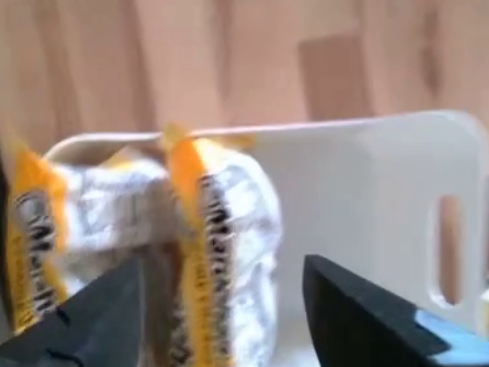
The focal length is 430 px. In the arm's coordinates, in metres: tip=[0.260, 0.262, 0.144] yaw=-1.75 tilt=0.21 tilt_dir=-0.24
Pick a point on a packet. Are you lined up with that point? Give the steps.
Packet: at (226, 199)
Spot straight below the gripper: (218, 237)
Offset right in the picture ≈ 0.003 m
Offset up in the picture ≈ 0.014 m
Picture right, in the arm's axes = (cos(yaw), sin(yaw)) = (cos(-1.75), sin(-1.75)) = (-0.178, -0.984)
Picture up, in the arm's axes = (-sin(yaw), cos(yaw)) = (0.984, -0.178)
Move = offset right * picture right + offset up * picture up = 0.003 * (-0.178, -0.984) + 0.014 * (0.984, -0.178) = (0.013, -0.005) m
New position = tip + move = (0.260, 0.262) + (0.013, -0.005) = (0.273, 0.257) m
Distance to move = sqrt(0.013^2 + (-0.005)^2) = 0.014 m
Lined up (within 0.02 m)? 0.014 < 0.02, so yes
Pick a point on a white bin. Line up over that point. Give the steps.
White bin: at (363, 172)
Spot straight below the gripper: (218, 237)
Offset right in the picture ≈ 0.099 m
Offset up in the picture ≈ 0.013 m
Picture right, in the arm's axes = (cos(yaw), sin(yaw)) = (cos(-1.75), sin(-1.75)) = (-0.178, -0.984)
Picture up, in the arm's axes = (-sin(yaw), cos(yaw)) = (0.984, -0.178)
Move = offset right * picture right + offset up * picture up = 0.099 * (-0.178, -0.984) + 0.013 * (0.984, -0.178) = (-0.005, -0.100) m
New position = tip + move = (0.260, 0.262) + (-0.005, -0.100) = (0.255, 0.162) m
Distance to move = sqrt((-0.005)^2 + (-0.100)^2) = 0.100 m
Lined up before moving (within 0.02 m)? 0.100 >= 0.02, so no
